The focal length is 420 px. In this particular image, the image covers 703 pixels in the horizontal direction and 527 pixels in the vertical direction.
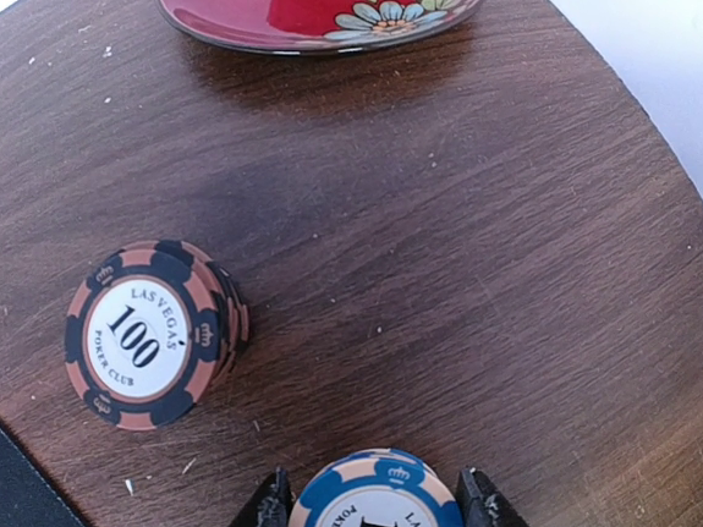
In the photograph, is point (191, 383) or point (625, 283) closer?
point (191, 383)

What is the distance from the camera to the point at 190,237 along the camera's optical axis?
0.131 meters

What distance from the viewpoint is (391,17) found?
150mm

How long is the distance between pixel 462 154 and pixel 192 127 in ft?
0.330

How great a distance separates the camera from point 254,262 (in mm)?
128

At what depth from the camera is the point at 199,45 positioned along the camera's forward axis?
0.521 ft

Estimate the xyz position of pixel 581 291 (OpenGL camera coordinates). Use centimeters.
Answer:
(7.7, -0.9, -12.4)

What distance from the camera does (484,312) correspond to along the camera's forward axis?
123 millimetres

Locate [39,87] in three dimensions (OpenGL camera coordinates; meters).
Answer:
(-0.159, 0.090, -0.157)

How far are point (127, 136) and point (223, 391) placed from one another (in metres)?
0.106

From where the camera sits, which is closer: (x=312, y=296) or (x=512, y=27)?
(x=312, y=296)

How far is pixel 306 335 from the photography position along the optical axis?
12.1 cm

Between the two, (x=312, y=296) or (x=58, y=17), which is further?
(x=58, y=17)

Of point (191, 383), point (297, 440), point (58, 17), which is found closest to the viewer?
point (191, 383)

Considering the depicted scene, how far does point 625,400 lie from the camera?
11.3 centimetres

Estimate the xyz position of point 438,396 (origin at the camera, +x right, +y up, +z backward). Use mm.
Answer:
(25, -39, -115)

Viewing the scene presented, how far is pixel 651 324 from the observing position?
0.120 metres

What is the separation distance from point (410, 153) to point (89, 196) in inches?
4.78

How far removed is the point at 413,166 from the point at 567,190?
0.058m

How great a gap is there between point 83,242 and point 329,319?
3.76 inches

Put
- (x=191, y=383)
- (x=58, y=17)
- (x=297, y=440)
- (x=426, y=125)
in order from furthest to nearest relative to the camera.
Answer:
1. (x=58, y=17)
2. (x=426, y=125)
3. (x=297, y=440)
4. (x=191, y=383)

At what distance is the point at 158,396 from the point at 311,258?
0.214 feet

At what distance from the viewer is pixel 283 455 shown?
11.0 cm
